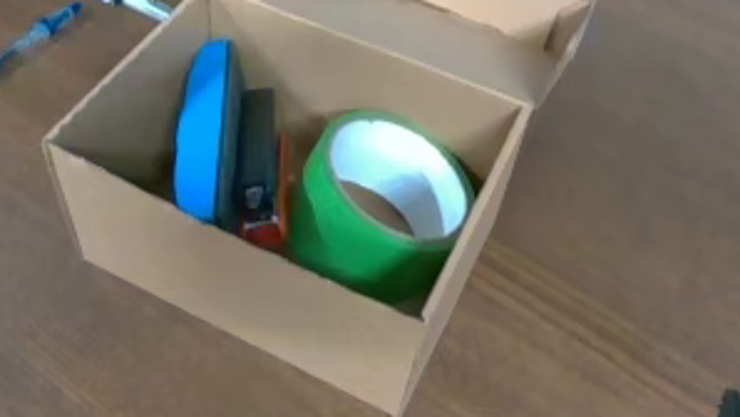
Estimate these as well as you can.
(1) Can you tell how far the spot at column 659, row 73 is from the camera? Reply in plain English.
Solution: The spot at column 659, row 73 appears at a camera distance of 0.564 m.
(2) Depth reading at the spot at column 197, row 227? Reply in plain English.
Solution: In this image, the depth of the spot at column 197, row 227 is roughly 0.352 m.
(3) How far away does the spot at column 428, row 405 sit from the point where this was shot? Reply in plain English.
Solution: The distance between the lens and the spot at column 428, row 405 is 0.410 m.
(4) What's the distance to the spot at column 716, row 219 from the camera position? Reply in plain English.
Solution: The spot at column 716, row 219 sits 0.492 m from the camera.
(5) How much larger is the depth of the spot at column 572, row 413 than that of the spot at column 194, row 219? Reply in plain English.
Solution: The camera's distance to the spot at column 572, row 413 is greater than its distance to the spot at column 194, row 219 by 0.066 m.
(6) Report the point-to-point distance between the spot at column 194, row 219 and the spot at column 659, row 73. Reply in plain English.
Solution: The distance of the spot at column 194, row 219 from the spot at column 659, row 73 is about 0.365 m.
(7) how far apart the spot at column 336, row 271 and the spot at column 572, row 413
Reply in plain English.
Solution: The distance of the spot at column 336, row 271 from the spot at column 572, row 413 is about 0.136 m.
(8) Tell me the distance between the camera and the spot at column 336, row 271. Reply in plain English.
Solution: In camera coordinates, the spot at column 336, row 271 has a depth of 0.406 m.
